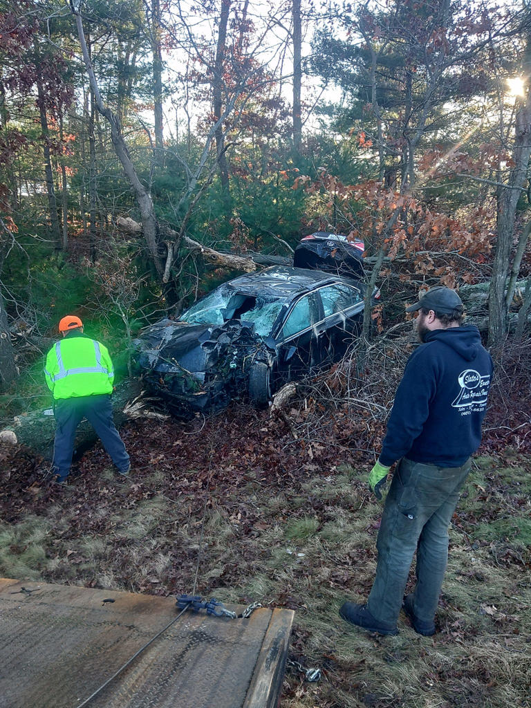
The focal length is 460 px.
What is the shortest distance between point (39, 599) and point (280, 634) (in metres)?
1.28

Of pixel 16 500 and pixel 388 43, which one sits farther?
pixel 388 43

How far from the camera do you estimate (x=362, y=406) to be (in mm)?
5930

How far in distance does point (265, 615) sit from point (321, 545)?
1.74 meters

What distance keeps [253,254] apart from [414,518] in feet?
25.8

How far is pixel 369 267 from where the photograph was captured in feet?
29.7

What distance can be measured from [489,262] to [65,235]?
9.72 m

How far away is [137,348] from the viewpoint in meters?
6.11

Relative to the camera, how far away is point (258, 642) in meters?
2.07

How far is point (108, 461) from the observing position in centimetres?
541

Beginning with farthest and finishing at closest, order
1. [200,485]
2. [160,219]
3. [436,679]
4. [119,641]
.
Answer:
1. [160,219]
2. [200,485]
3. [436,679]
4. [119,641]

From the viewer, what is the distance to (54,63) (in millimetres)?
9078

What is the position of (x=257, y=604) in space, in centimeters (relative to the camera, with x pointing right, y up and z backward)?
(-4, -127, -231)

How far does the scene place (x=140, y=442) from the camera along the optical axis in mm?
5785

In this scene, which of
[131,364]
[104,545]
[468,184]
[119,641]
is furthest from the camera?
[468,184]

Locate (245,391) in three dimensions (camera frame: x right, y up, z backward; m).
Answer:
(-0.27, -0.51, -6.17)

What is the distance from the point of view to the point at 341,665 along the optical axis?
9.12ft

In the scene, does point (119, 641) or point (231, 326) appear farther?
point (231, 326)

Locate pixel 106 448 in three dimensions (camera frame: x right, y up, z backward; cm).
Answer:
(-177, -105, -510)

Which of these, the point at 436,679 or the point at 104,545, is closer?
the point at 436,679

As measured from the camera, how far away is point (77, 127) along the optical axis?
41.3 ft

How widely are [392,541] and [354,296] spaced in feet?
17.7

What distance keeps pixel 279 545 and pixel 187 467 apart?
5.53 ft
